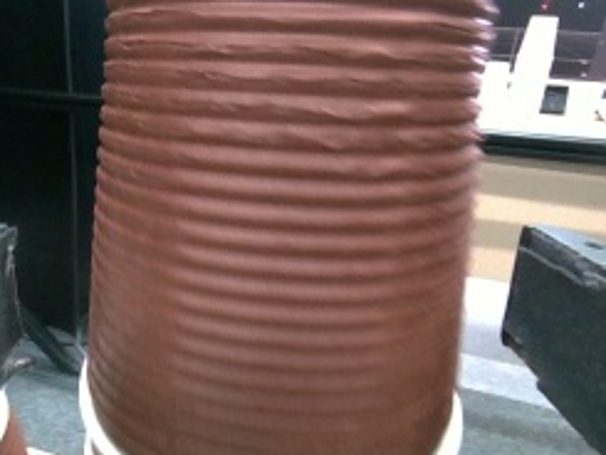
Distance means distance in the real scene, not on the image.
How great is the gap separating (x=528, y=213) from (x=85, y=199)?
1.104 meters

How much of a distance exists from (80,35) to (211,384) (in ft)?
4.018

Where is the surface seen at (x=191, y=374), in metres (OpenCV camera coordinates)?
(-0.019, 0.024, 0.088)

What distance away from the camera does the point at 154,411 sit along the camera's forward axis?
0.092 m

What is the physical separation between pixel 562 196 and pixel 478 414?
1.998 ft

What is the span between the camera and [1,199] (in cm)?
128.7

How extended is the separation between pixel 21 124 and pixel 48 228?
0.273 meters

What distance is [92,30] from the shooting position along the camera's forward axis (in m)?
1.114

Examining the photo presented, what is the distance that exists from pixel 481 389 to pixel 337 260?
1.678 m

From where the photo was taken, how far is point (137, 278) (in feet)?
0.296

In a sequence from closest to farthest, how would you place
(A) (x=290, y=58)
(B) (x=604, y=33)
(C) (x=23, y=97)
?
(A) (x=290, y=58) → (C) (x=23, y=97) → (B) (x=604, y=33)

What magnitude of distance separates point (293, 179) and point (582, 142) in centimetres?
103.2

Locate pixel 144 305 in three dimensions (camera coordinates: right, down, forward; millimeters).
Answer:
(-27, 14, 90)

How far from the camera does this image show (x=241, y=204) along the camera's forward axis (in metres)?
0.081

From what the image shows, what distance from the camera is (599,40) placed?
162.0 centimetres

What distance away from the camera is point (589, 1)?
158.6 cm

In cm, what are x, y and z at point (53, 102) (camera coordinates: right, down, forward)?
(-56.8, -28.5, 114.7)

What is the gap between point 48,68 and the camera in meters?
1.139

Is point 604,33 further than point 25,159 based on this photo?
Yes

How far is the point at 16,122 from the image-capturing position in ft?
3.938

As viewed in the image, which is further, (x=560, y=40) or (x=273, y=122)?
(x=560, y=40)

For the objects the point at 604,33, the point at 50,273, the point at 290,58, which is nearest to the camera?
the point at 290,58

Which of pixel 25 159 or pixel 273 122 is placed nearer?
pixel 273 122
